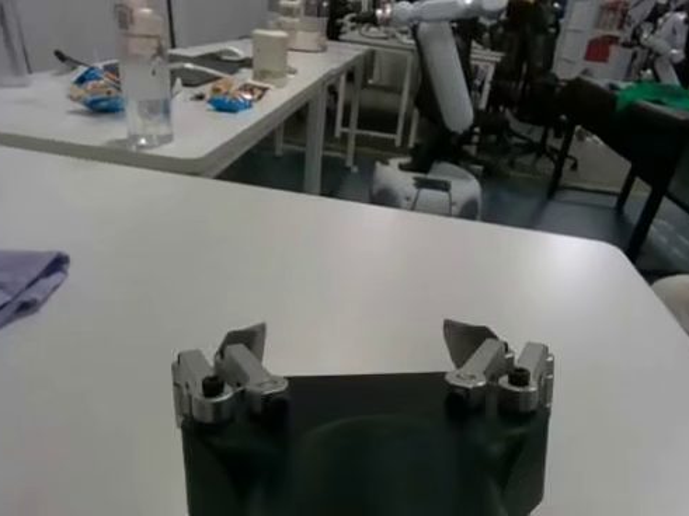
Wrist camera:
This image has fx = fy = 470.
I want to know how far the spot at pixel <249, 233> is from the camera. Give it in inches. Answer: I'd estimate 20.9 inches.
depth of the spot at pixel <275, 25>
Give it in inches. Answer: I'd estimate 82.7 inches.
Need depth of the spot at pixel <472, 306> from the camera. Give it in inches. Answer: It's 17.6 inches away.
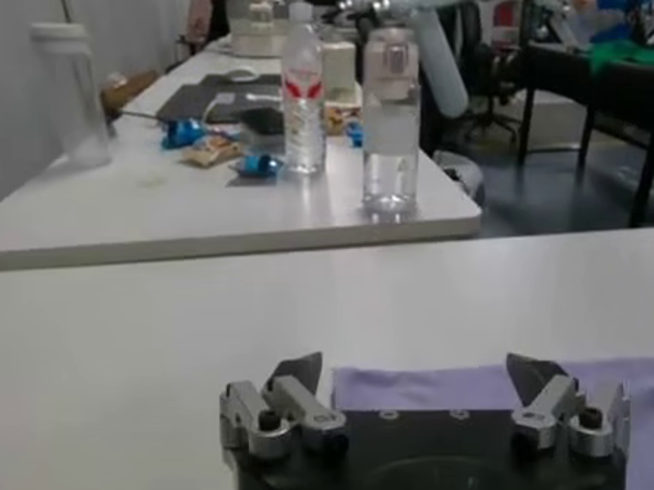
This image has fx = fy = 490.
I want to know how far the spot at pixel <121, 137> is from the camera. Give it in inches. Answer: I'd estimate 37.1 inches.
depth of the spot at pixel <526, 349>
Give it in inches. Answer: I'd estimate 14.3 inches.
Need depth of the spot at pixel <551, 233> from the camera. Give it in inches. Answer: It's 88.5 inches away.
